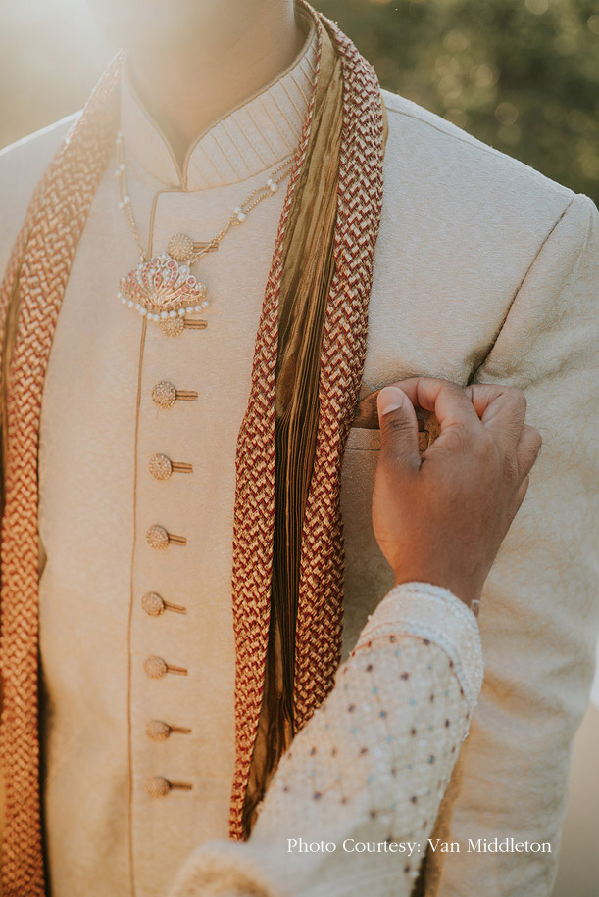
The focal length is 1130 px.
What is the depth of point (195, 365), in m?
0.852
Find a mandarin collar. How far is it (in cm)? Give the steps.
Position in the image: (228, 134)
Edge pixels: (136, 160), (309, 99)
Apparent size = sqrt((309 - 136)^2 + (160 - 99)^2) = 183 px
True size: about 13.9 cm
Depth = focal length * true size / apparent size = 1130 * 13.9 / 183 = 85.8 cm
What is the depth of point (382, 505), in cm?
76.8
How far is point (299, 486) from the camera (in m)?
0.838
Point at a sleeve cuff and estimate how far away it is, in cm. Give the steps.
Position in the image: (432, 627)
Edge pixels: (385, 596), (482, 664)
Apparent size = sqrt((482 - 385)^2 + (664 - 596)^2) = 118 px
True size: about 7.5 cm
Depth = focal length * true size / apparent size = 1130 * 7.5 / 118 = 71.8 cm
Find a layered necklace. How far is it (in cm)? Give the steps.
Position in the image: (174, 266)
Edge pixels: (138, 313), (291, 155)
Apparent size = sqrt((291 - 138)^2 + (313 - 155)^2) = 220 px
True size: about 16.6 cm
Depth = focal length * true size / apparent size = 1130 * 16.6 / 220 = 85.3 cm
